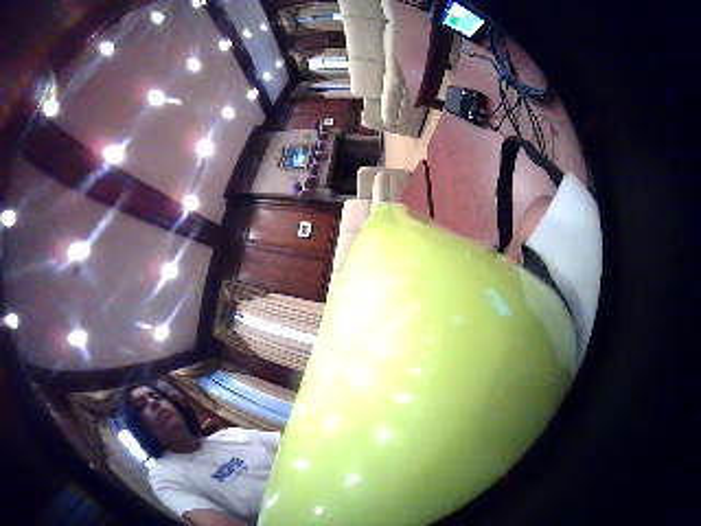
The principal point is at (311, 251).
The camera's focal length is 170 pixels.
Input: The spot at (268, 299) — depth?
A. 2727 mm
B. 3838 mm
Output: B
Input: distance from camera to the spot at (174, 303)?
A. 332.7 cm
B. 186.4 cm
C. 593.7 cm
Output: A
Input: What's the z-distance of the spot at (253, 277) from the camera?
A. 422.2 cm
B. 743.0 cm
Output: A
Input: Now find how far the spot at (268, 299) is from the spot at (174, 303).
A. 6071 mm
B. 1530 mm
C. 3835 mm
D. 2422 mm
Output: D
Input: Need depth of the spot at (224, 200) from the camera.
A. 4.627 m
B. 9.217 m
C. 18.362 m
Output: A
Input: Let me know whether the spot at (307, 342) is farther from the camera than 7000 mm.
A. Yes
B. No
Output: B
